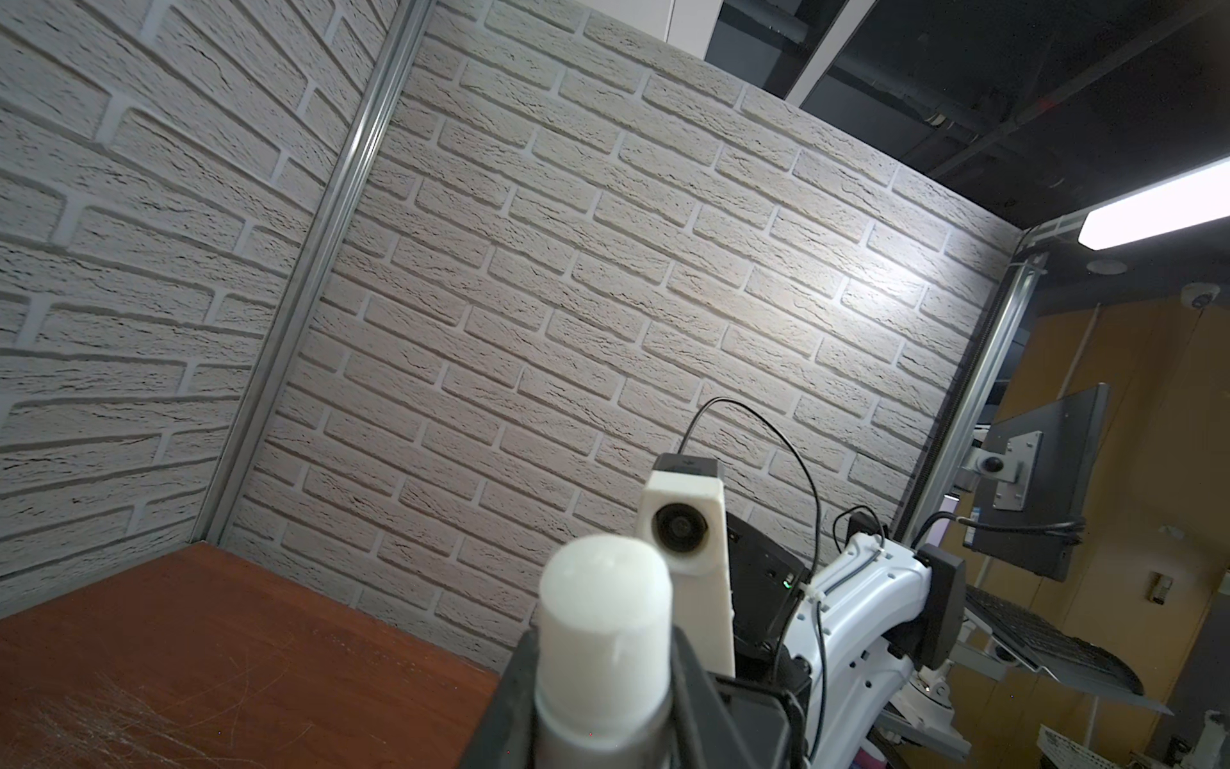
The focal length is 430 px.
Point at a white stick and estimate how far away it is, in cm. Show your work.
Pixel: (603, 600)
Edges: (538, 650), (671, 653)
Apparent size = sqrt((671 - 538)**2 + (653 - 650)**2) = 133 px
Physical size ~ 2.3 cm
Distance from the camera = focal length * physical size / apparent size = 430 * 2.3 / 133 = 7.4 cm
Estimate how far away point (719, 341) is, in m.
0.689
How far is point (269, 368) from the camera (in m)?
0.665
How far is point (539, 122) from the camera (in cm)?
67.2
